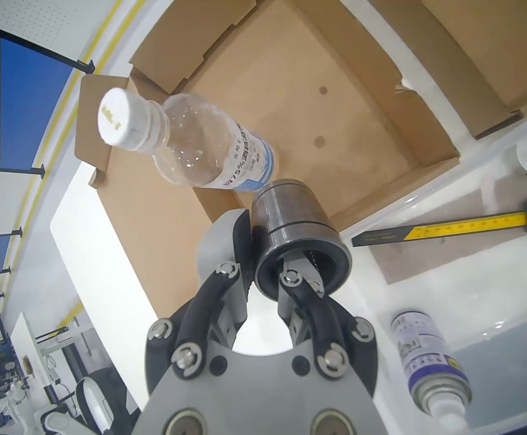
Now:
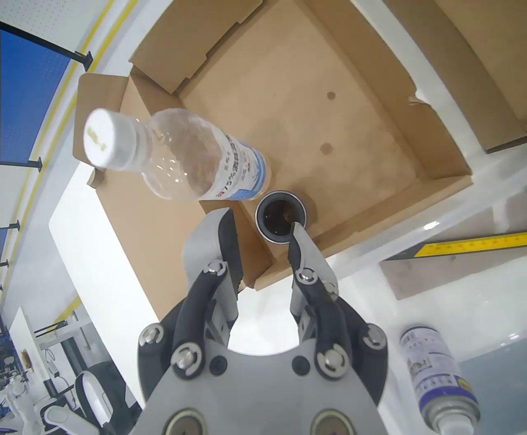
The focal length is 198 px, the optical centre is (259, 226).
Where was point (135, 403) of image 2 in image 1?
[136, 409]
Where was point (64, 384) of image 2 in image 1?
[64, 391]
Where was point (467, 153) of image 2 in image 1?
[454, 136]
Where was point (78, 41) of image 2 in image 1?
[80, 51]
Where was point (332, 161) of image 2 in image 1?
[326, 152]
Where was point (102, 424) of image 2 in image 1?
[102, 431]
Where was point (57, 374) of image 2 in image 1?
[58, 381]
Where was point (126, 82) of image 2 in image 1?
[127, 82]
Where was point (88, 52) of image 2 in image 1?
[90, 61]
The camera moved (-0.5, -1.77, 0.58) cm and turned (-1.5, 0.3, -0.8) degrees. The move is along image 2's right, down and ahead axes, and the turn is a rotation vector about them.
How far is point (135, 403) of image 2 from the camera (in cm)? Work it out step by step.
In image 1: (136, 409)
Lens distortion: too large to triangulate
Depth ≈ 175.2 cm
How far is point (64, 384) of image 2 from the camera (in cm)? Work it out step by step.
In image 1: (64, 391)
Lens distortion: too large to triangulate
Depth ≈ 260.8 cm
